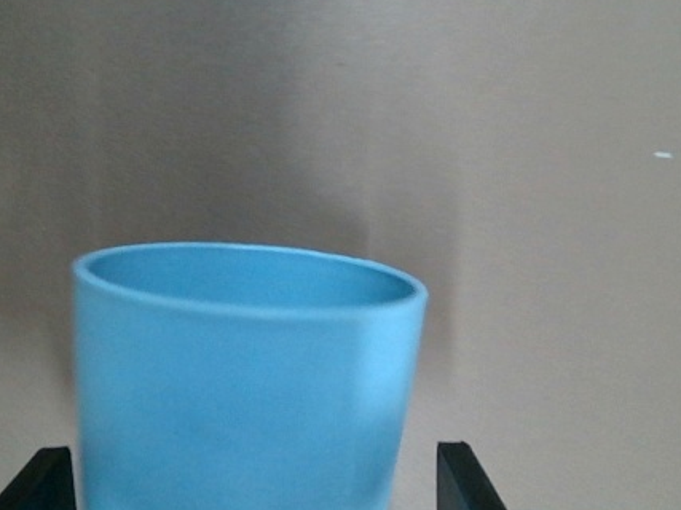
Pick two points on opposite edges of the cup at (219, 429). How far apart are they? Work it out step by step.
True size ≈ 7.5 cm
Edge pixels: (80, 429), (401, 429)
Size in pixels = 401 - 80 = 321 px
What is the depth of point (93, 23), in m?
0.190
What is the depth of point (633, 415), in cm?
20.8
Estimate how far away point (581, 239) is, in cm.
20.2
